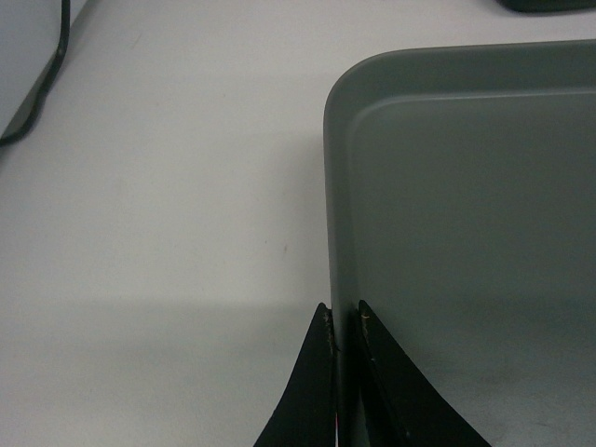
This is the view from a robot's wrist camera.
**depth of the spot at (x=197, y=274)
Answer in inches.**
It's roughly 6.5 in from the lens.

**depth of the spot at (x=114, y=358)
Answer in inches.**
It's roughly 5.9 in from the lens.

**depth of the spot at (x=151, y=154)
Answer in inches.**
It's roughly 8.2 in from the lens.

